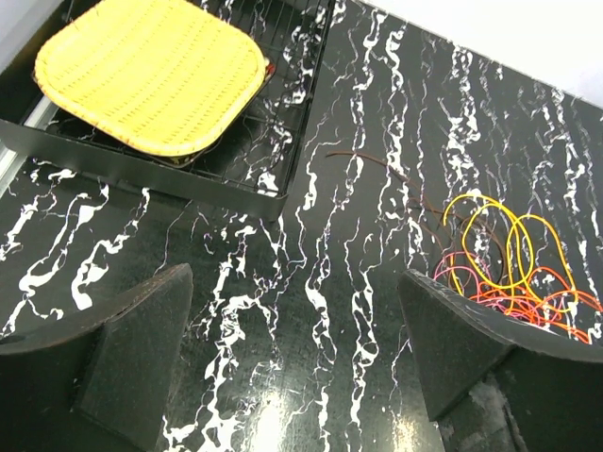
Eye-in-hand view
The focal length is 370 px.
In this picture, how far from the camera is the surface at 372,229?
About 44.6 cm.

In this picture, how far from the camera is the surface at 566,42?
About 62.5 cm.

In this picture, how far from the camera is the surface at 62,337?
About 7.2 cm.

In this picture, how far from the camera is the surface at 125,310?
About 9.2 cm.

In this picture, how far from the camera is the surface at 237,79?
About 41.2 cm.

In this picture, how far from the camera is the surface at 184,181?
About 34.8 cm.

